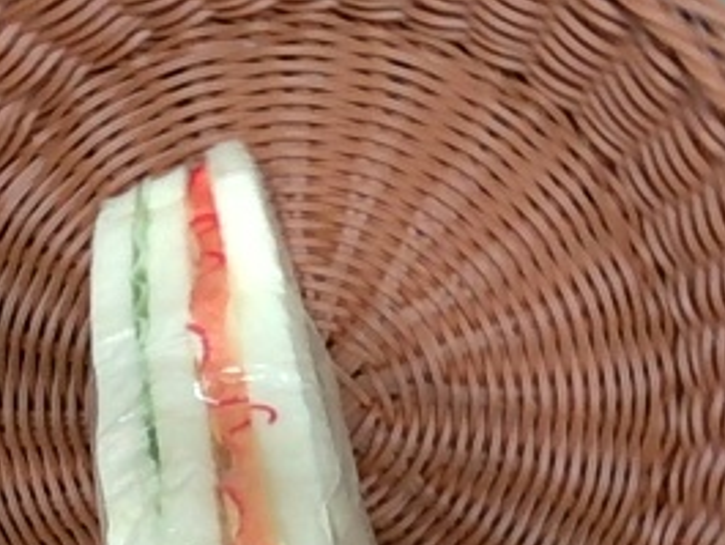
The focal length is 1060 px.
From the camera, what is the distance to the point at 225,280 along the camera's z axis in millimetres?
256

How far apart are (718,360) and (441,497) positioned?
87mm

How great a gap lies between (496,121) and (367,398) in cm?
8.7

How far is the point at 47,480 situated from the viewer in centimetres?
31.4

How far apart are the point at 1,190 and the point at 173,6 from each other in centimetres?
7.3

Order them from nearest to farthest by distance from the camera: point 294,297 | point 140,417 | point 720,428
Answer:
point 140,417 < point 294,297 < point 720,428

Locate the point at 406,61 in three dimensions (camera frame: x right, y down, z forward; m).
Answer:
(0.012, -0.058, 0.305)

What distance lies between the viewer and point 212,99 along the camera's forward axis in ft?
1.011

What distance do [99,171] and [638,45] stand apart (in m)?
0.153

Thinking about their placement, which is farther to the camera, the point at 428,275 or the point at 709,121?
the point at 428,275

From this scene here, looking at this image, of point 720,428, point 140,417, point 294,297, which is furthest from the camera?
point 720,428

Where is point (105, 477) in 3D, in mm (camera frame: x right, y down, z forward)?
(-57, 46, 230)

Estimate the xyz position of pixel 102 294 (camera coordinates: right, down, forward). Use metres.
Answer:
(-0.066, 0.006, 0.266)

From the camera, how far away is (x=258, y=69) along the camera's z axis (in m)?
0.307

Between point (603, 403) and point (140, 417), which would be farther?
point (603, 403)

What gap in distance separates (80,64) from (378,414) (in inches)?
5.17

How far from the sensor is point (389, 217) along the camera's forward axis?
0.307 metres

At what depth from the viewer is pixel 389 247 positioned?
307 millimetres

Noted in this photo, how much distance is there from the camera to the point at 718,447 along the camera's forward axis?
0.300 metres

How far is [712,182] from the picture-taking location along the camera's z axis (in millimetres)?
281

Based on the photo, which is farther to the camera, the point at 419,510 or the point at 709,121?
the point at 419,510

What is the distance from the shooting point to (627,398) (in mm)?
310

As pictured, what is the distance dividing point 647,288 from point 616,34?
0.255 feet
